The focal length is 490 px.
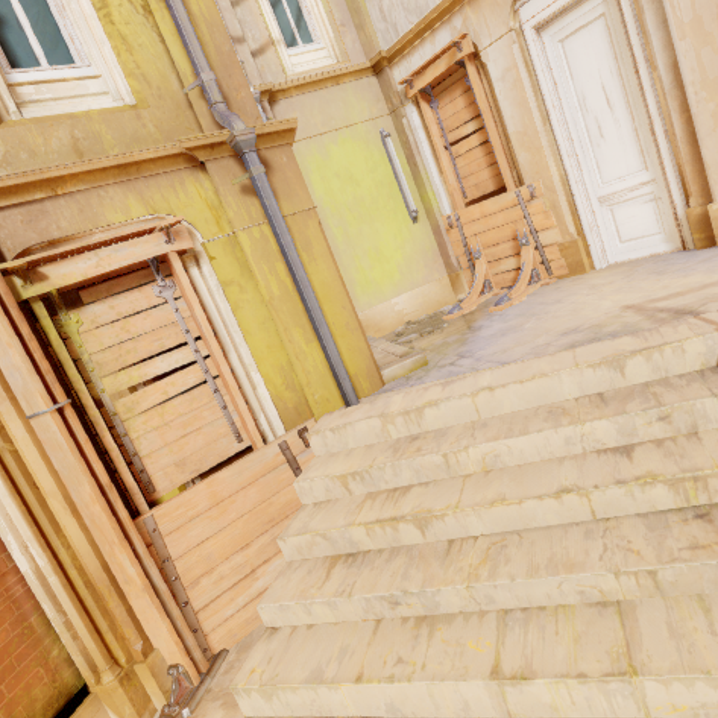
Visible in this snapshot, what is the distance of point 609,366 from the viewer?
3.64 metres

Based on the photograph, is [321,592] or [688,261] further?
[688,261]

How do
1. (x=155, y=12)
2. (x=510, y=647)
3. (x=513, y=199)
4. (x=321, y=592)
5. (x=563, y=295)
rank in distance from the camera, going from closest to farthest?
1. (x=510, y=647)
2. (x=321, y=592)
3. (x=155, y=12)
4. (x=563, y=295)
5. (x=513, y=199)

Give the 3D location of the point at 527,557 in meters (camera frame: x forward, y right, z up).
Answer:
(3.04, 1.06, -1.24)

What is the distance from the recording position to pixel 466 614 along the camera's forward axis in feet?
10.1

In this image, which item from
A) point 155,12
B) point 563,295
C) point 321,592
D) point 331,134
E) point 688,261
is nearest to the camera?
point 321,592

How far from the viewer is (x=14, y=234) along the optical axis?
4.18m

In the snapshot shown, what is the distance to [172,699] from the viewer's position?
4459mm

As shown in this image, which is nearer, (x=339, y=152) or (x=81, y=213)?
(x=81, y=213)

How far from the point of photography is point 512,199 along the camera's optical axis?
25.7 feet

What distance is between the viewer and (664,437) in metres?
3.22

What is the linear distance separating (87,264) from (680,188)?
275 inches

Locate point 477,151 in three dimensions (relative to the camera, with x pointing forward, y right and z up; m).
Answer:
(8.18, 2.08, 3.65)

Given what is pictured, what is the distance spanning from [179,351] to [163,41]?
3.16 m

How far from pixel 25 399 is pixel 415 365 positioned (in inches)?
152

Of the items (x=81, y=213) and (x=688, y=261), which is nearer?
(x=81, y=213)

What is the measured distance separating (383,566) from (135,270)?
3520mm

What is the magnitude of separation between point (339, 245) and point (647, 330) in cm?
599

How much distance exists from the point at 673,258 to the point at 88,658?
7.74 m

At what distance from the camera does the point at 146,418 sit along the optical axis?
484 centimetres

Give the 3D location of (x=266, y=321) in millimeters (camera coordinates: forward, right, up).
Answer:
(5246, -968, 417)

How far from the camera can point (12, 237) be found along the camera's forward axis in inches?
164

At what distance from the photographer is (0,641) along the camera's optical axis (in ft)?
13.1
